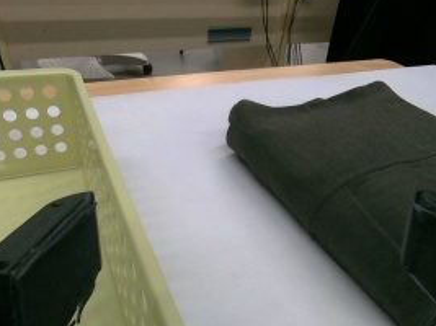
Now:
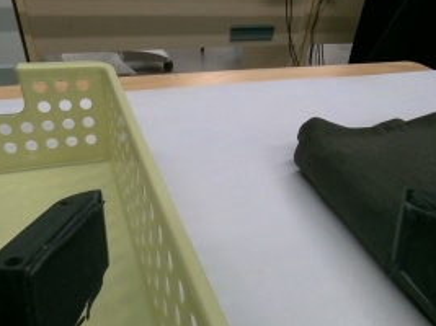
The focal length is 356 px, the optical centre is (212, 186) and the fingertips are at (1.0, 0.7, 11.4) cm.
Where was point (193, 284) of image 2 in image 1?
[154, 294]
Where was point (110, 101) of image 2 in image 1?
[77, 108]
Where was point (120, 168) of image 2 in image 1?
[89, 176]
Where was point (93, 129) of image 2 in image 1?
[63, 137]
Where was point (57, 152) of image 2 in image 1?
[26, 161]
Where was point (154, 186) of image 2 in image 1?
[117, 194]
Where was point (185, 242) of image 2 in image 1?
[146, 250]
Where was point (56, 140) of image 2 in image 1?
[24, 150]
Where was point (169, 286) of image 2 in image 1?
[134, 296]
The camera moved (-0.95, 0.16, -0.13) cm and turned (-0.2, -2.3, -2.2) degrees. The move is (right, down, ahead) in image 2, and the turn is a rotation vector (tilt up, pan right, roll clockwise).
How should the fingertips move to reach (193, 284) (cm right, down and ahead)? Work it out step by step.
Same point in image 1: (154, 294)
Lens distortion: small
With the camera's turn undone = (154, 294) rotated by (0.2, 2.3, 2.2) degrees = (165, 290)
Parallax in x = 165 − 193 = -28 px
Pixels from centre = 165 − 212 = -47 px
Depth = (focal length × move right − pixels from centre × move ahead) ÷ parallax = (356 × (-0.95) − (-47) × (-0.13)) ÷ (-28) = (-338.2 − 6.11) ÷ (-28) = -344.31 ÷ (-28) = 12.3 cm
Right of the camera = (x − centre x) × depth ÷ focal length = (193 − 212) × 12.3 ÷ 356 = -0.7 cm
Down from the camera = (y − centre y) × depth ÷ focal length = (284 − 186) × 12.3 ÷ 356 = 3.4 cm
Offset = (right, down, depth) − fingertips = (-0.7, 3.4, 12.3) − (1.0, 0.7, 11.4) = (-1.7, 2.7, 0.9) cm
Between the fingers? no
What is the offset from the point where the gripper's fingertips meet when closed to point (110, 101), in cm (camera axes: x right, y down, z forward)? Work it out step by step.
Same point in image 1: (77, 108)
Lens distortion: small
With the camera's turn undone = (77, 108) rotated by (0.2, 2.3, 2.2) degrees = (96, 103)
Parallax in x = 96 − 110 = -14 px
Pixels from centre = 96 − 212 = -116 px
Depth = (focal length × move right − pixels from centre × move ahead) ÷ parallax = (356 × (-0.95) − (-116) × (-0.13)) ÷ (-14) = (-338.2 − 15.08) ÷ (-14) = -353.28 ÷ (-14) = 25.2 cm
Right of the camera = (x − centre x) × depth ÷ focal length = (110 − 212) × 25.2 ÷ 356 = -7.2 cm
Down from the camera = (y − centre y) × depth ÷ focal length = (101 − 186) × 25.2 ÷ 356 = -6.0 cm
Offset = (right, down, depth) − fingertips = (-7.2, -6.0, 25.2) − (1.0, 0.7, 11.4) = (-8.2, -6.7, 13.8) cm
Between the fingers? no
